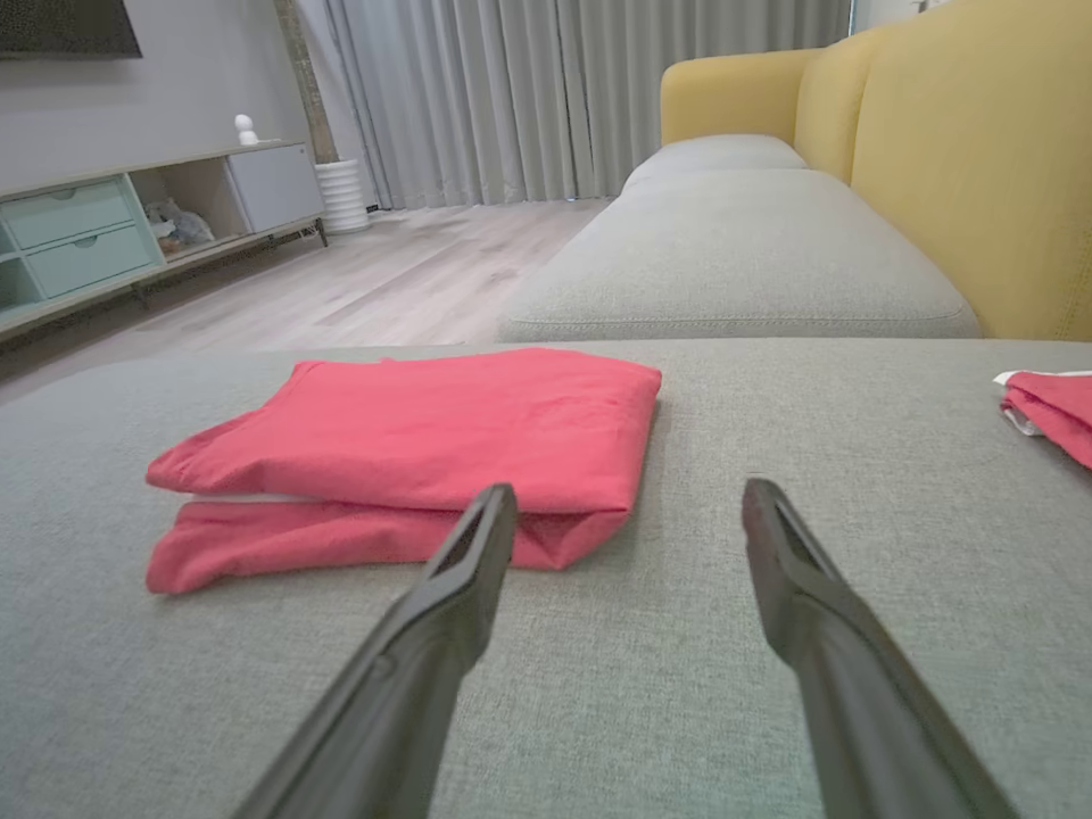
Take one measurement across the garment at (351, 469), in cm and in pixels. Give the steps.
True size ≈ 21.5 cm
Endpoints: (152, 483), (644, 451)
Size in the image = √((644 - 152)² + (483 - 451)²) = 493 px
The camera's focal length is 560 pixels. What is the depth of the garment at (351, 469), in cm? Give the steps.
Distance from the camera = focal length × true size / size in the image = 560 × 21.5 / 493 = 24.4 cm
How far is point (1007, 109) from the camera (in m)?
0.590
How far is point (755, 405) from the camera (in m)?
0.322
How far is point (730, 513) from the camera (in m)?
0.245
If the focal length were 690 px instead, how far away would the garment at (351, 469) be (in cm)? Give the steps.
Distance from the camera = focal length × true size / size in the image = 690 × 21.5 / 493 = 30.1 cm
